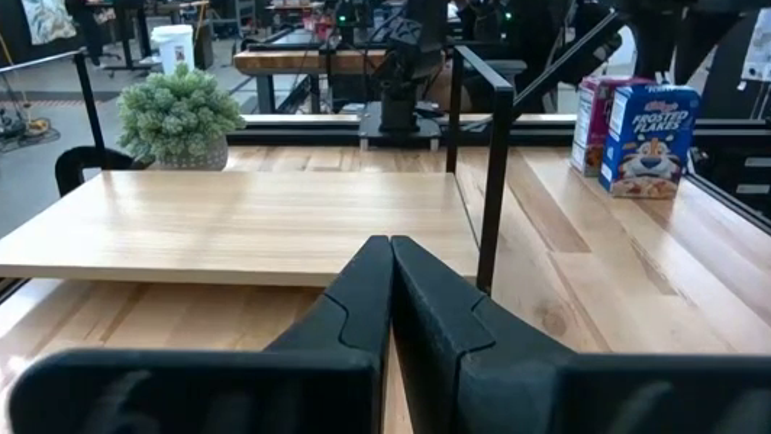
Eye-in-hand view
After a pan to centre the potted plant that goes twice as far as needed, on which side of centre does the potted plant end up, left or right?
1) right
2) left
Answer:
1
If a grasp were aimed at the exact centre of this view, on which side of the potted plant would the gripper close, left or right?
1) right
2) left
Answer:
1
